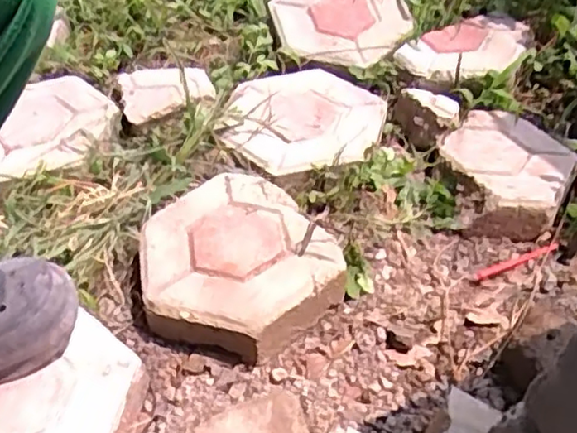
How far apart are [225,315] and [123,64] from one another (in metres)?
0.524

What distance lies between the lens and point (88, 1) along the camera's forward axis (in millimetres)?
1018

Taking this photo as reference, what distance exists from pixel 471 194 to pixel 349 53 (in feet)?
0.953

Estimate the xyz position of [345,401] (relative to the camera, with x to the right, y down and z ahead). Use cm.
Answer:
(5.0, 16.5, 58.4)

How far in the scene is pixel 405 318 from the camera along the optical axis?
65.3cm

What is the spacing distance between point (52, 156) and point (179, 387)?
0.343 m

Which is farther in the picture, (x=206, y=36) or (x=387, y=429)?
(x=206, y=36)

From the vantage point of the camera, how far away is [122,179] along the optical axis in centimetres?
78.6

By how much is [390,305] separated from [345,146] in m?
0.200

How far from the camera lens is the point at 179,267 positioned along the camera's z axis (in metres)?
0.646

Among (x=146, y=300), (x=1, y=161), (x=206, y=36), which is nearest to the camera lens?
(x=146, y=300)

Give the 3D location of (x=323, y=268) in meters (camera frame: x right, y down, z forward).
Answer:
(0.033, 0.050, 0.624)

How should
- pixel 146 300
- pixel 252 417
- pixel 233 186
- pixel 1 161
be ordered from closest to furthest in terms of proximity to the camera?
pixel 252 417, pixel 146 300, pixel 233 186, pixel 1 161

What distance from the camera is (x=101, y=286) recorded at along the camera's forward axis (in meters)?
0.684

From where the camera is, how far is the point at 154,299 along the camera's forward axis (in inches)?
24.50

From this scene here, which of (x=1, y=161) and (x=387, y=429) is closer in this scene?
(x=387, y=429)

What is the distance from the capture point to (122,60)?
0.971 metres

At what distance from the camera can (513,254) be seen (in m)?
0.710

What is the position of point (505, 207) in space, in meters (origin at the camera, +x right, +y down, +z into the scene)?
(0.229, -0.009, 0.701)

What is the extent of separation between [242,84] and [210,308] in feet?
1.192

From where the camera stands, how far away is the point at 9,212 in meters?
0.748

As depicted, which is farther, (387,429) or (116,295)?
(116,295)

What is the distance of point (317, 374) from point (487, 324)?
6.82 inches
